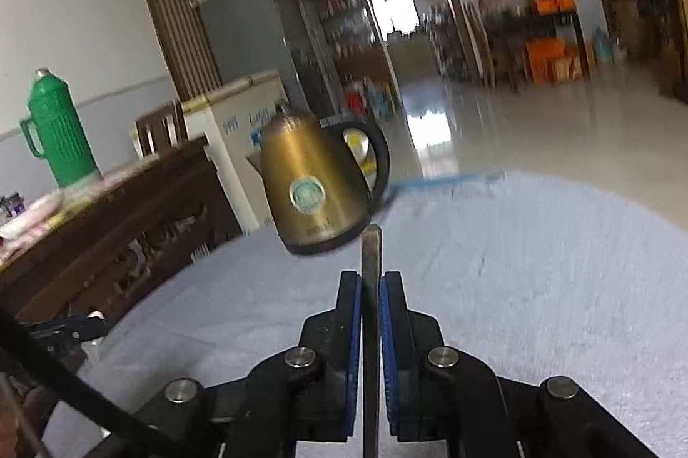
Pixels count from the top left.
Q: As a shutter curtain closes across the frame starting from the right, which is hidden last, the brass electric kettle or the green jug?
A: the green jug
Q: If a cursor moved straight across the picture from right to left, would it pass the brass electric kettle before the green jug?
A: yes
